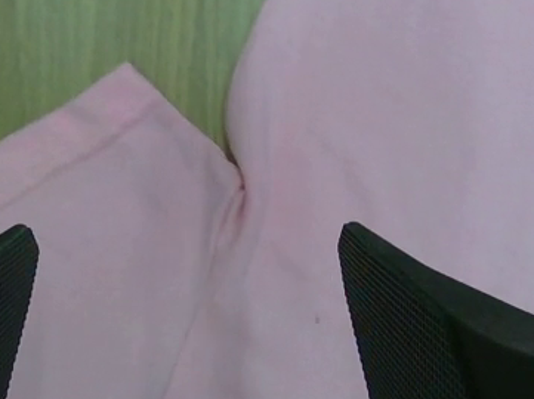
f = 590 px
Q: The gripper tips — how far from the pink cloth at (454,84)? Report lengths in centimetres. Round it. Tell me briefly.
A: From the end effector fingertips to the pink cloth at (454,84) it is 17 cm.
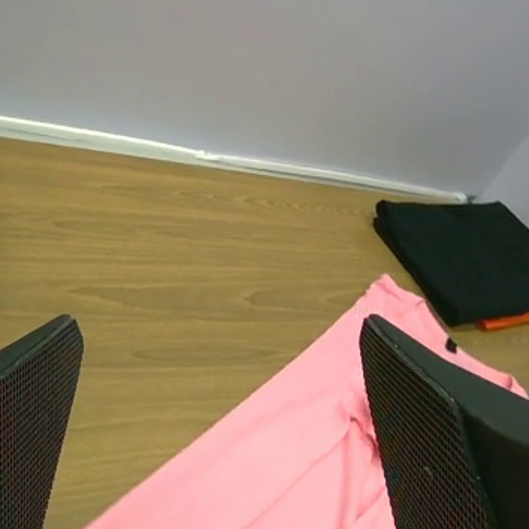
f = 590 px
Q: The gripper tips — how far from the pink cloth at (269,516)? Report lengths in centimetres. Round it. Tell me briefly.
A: From the end effector fingertips to the pink cloth at (269,516) it is 38 cm.
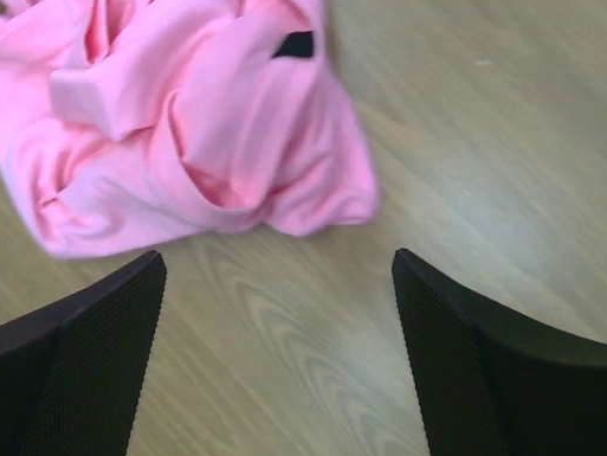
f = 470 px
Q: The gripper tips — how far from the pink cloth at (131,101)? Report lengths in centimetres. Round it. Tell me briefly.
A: From the end effector fingertips to the pink cloth at (131,101) it is 12 cm.
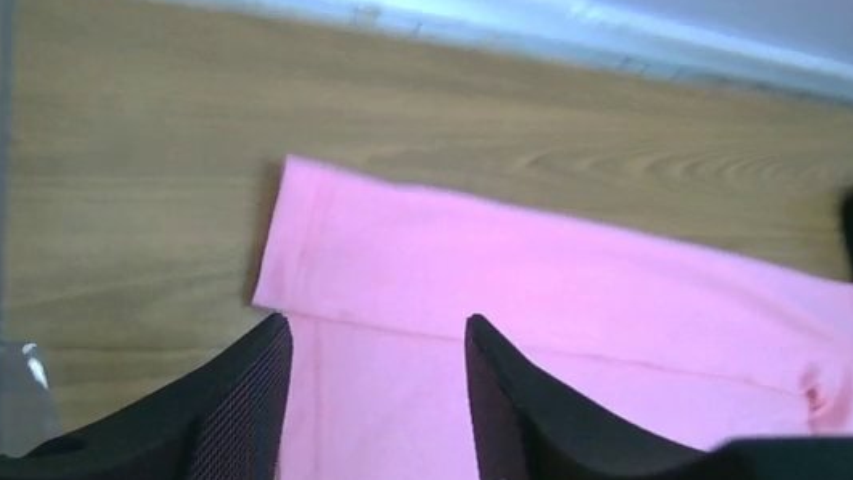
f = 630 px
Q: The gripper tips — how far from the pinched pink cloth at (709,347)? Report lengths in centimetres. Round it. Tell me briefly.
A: From the end effector fingertips to the pinched pink cloth at (709,347) it is 35 cm.
